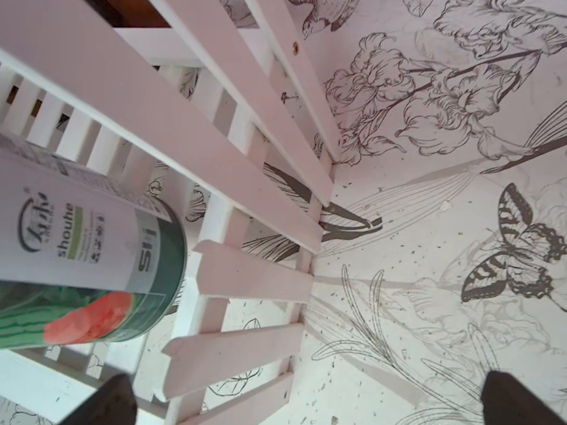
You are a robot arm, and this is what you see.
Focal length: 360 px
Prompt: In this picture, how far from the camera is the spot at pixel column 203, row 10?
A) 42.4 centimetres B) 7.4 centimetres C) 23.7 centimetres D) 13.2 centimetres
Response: D)

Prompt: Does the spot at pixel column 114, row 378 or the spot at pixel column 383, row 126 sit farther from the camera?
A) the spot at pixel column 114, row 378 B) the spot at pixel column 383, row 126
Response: B)

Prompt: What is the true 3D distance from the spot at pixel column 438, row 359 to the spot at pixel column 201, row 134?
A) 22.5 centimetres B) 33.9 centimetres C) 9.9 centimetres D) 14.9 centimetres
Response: A)

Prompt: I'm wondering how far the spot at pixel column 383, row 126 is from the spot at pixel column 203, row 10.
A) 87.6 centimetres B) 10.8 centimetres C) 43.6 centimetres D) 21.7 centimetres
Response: D)

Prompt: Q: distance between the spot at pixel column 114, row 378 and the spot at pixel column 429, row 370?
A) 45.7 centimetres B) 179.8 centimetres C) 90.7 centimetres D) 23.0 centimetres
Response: D)

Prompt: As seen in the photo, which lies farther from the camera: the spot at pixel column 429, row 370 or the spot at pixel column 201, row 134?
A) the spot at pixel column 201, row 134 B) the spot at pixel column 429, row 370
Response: B)

